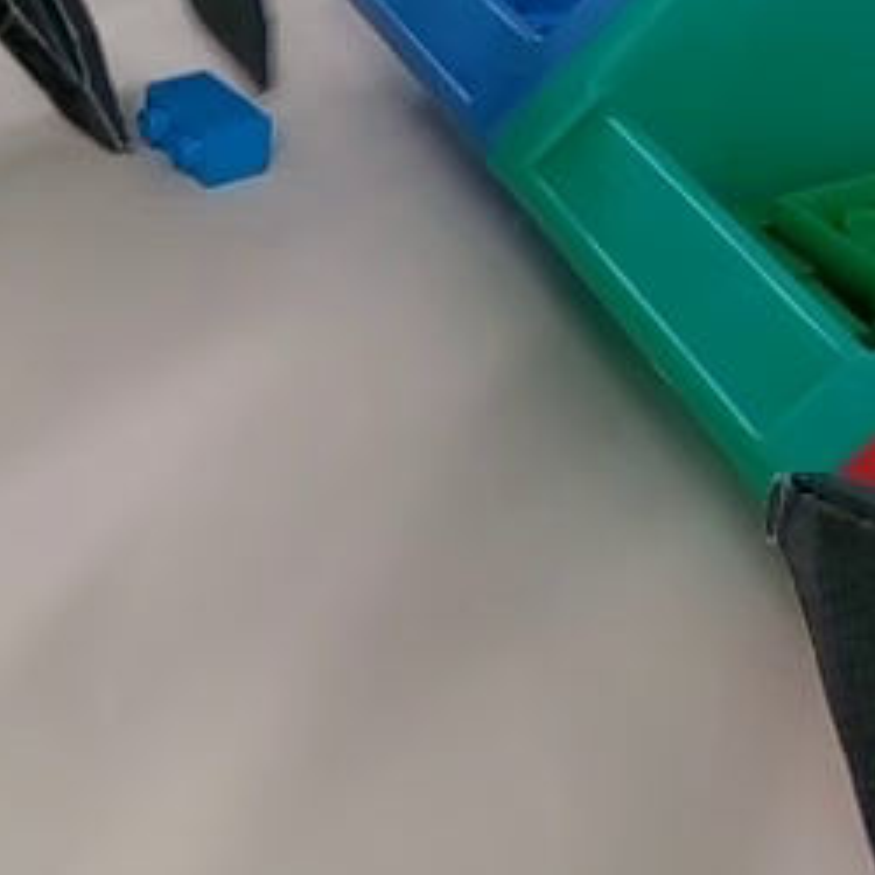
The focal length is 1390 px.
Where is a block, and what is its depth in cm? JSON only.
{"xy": [208, 131], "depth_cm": 33.9}
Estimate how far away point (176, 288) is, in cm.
30.8
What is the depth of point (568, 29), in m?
0.299
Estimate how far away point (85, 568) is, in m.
0.241
